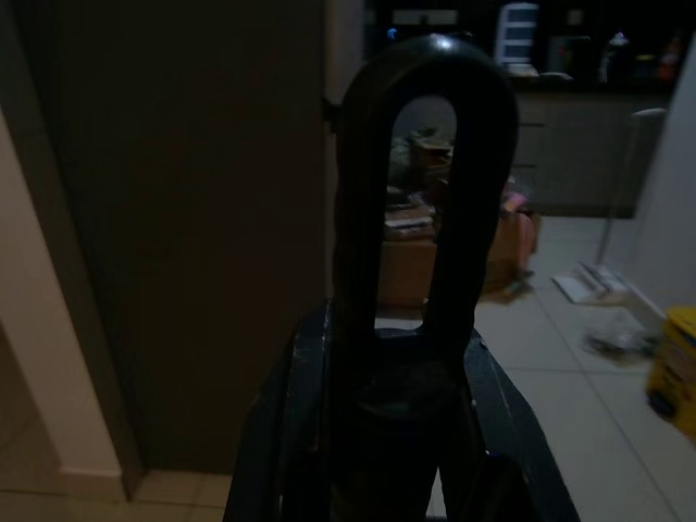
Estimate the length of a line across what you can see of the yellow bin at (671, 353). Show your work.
Real size ≈ 32.6 cm
Edge pixels: (671, 309), (671, 422)
Size in pixels = 422 - 309 = 113 px
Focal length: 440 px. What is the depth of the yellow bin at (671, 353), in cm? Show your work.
Depth = focal length * real size / size in pixels = 440 * 32.6 / 113 = 126.9 cm
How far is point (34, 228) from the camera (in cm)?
71.3
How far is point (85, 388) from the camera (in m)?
0.858
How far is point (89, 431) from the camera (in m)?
0.905
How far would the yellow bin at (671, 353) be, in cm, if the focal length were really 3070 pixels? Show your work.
Depth = focal length * real size / size in pixels = 3070 * 32.6 / 113 = 885.7 cm
